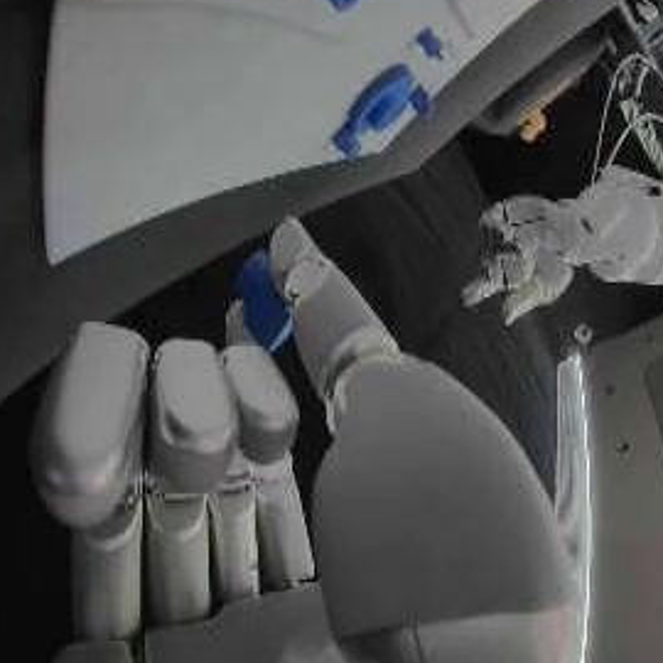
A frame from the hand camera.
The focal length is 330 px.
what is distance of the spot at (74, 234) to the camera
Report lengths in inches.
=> 4.9 in
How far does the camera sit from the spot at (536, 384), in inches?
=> 73.8 in
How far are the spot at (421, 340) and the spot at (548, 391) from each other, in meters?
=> 1.660 m
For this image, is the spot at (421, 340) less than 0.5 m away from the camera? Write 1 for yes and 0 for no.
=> 0
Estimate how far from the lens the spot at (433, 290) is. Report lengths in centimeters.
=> 124.2 cm
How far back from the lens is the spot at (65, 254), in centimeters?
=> 12.7 cm
